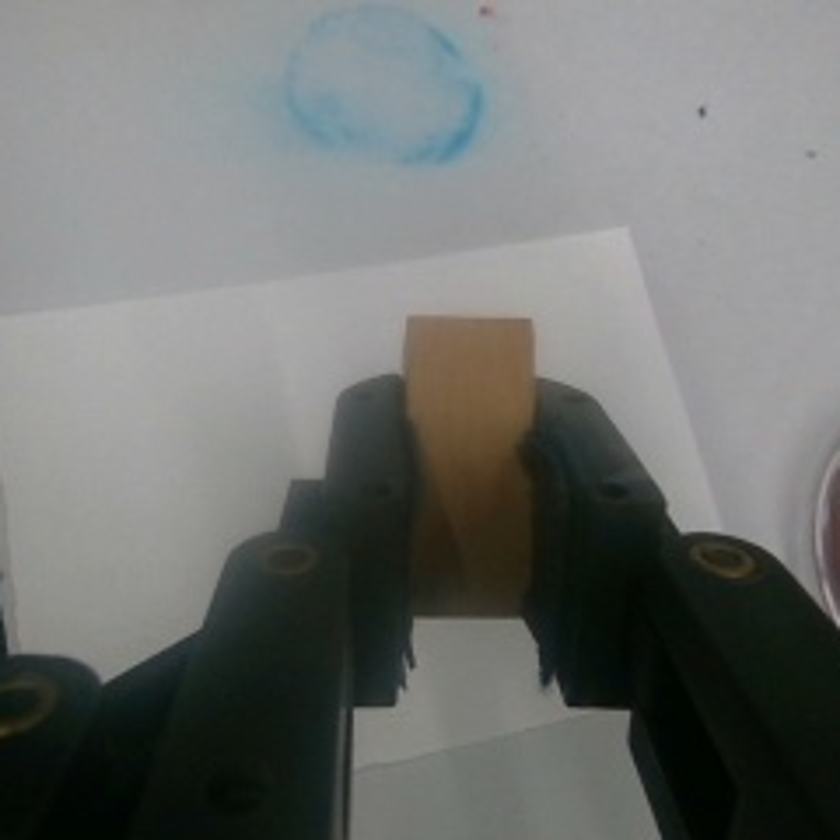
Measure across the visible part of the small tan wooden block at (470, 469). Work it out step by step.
Actual size ~ 3.8 cm
Edges: (470, 320), (470, 614)
Apparent size = 614 - 320 = 294 px
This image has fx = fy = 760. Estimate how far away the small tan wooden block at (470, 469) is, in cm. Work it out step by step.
Depth = focal length * actual size / apparent size = 760 * 3.8 / 294 = 9.8 cm
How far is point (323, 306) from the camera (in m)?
0.169
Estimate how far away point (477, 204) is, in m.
0.180
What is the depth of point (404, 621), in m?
0.082
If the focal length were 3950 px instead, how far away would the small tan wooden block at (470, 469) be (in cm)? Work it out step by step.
Depth = focal length * actual size / apparent size = 3950 * 3.8 / 294 = 51.1 cm
